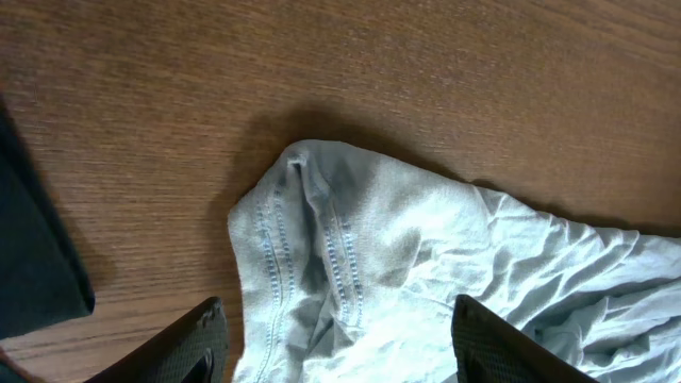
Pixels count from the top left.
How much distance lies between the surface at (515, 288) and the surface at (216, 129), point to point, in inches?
Best guess: 8.0in.

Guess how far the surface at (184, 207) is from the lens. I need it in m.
Its depth is about 0.133m.

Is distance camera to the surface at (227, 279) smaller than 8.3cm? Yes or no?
no

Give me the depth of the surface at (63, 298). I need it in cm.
11.7cm from the camera.

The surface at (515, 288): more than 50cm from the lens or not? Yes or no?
no

